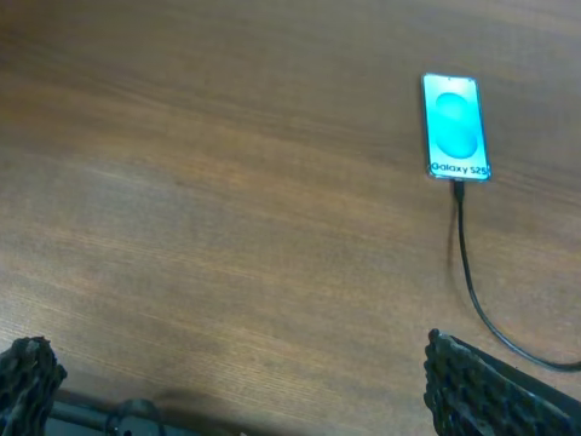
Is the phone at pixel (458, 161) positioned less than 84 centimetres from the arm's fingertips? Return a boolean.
true

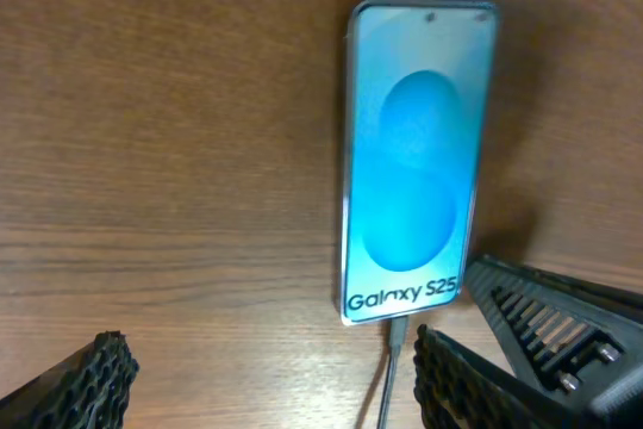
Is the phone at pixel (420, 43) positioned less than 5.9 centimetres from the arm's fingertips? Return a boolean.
false

